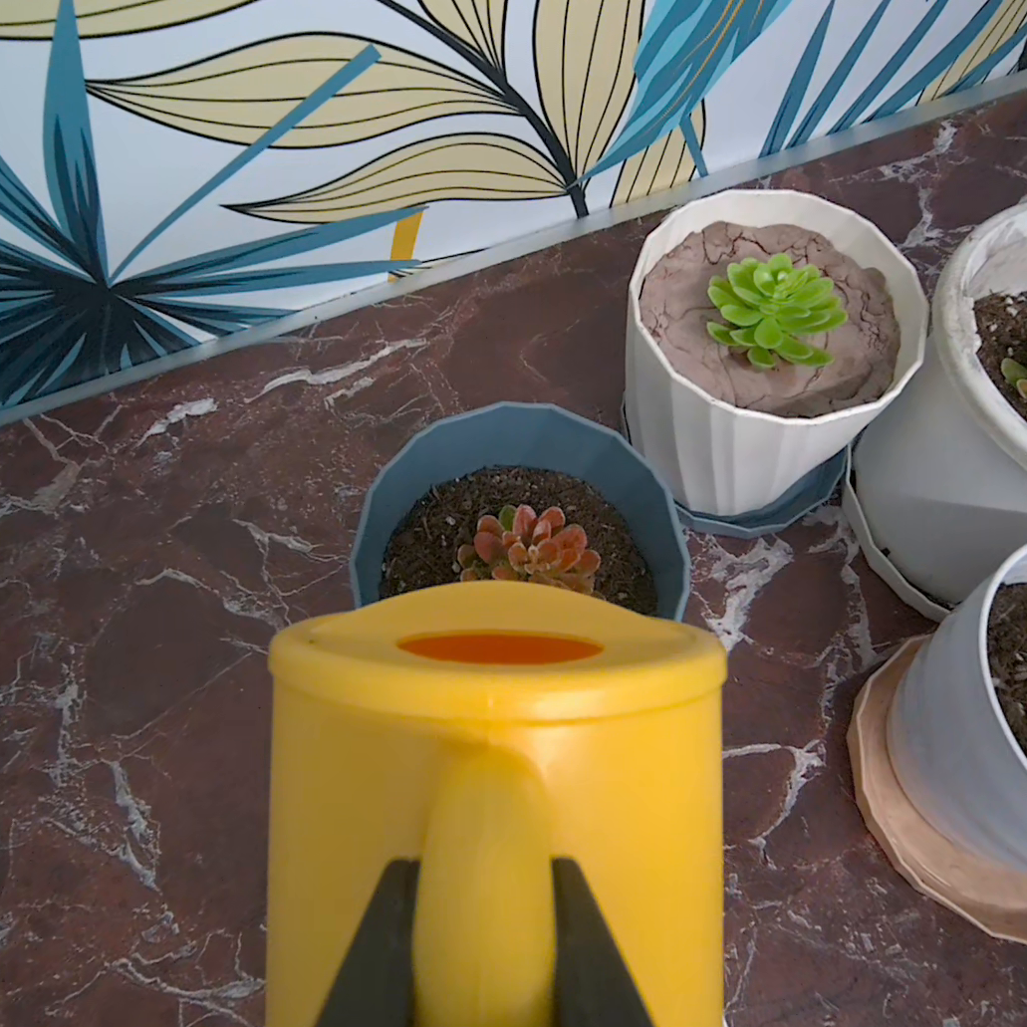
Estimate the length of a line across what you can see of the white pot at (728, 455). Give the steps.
True size ~ 14.9 cm
Opposite edges: (663, 220), (845, 445)
Apparent size = sqrt((845 - 663)**2 + (445 - 220)**2) = 289 px
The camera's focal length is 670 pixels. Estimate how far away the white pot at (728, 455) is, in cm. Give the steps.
Depth = focal length * true size / apparent size = 670 * 14.9 / 289 = 34.5 cm
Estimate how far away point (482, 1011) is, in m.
0.067
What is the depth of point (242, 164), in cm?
40.0
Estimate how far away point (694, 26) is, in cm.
45.4
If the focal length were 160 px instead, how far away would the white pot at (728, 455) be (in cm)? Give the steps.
Depth = focal length * true size / apparent size = 160 * 14.9 / 289 = 8.2 cm
